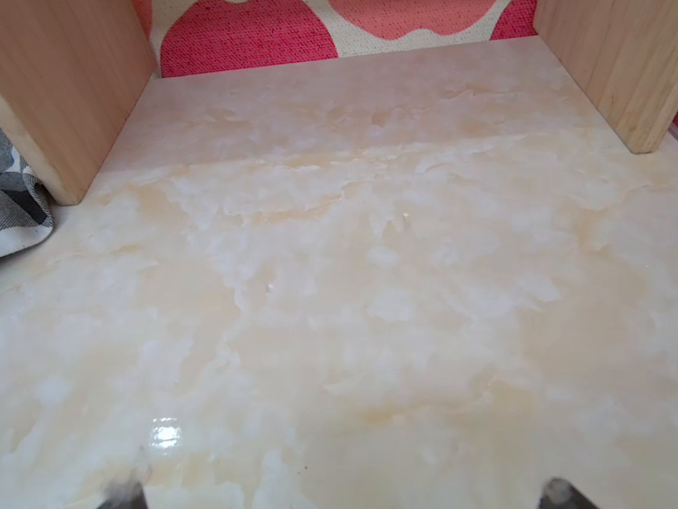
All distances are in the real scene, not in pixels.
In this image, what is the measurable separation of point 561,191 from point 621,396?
133 mm

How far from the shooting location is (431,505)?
151 millimetres

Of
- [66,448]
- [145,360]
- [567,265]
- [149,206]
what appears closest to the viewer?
[66,448]

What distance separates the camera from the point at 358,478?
0.159m

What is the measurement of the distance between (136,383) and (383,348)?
0.122 meters

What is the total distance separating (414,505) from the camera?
0.497 ft

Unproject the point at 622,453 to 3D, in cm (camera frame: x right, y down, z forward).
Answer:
(11.4, 7.5, 16.0)

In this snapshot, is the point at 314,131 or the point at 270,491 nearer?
the point at 270,491

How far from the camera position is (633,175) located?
0.274m

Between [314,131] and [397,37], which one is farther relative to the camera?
[397,37]

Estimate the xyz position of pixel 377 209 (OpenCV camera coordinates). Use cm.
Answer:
(2.5, -2.6, 26.5)

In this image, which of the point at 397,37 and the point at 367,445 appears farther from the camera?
the point at 397,37

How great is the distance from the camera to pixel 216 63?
0.440 m

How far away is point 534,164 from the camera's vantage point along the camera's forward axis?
0.939ft

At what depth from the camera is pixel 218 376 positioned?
0.193 m

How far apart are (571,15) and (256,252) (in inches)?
12.60

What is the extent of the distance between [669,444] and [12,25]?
0.393m

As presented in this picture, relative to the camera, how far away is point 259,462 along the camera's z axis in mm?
166

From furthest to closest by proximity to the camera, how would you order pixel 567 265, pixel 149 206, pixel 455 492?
pixel 149 206
pixel 567 265
pixel 455 492

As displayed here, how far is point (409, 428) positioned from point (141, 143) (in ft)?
0.973

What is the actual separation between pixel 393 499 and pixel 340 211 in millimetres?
162

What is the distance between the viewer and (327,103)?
0.363 m

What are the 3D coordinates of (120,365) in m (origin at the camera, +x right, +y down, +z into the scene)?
(-0.111, 0.052, 0.201)
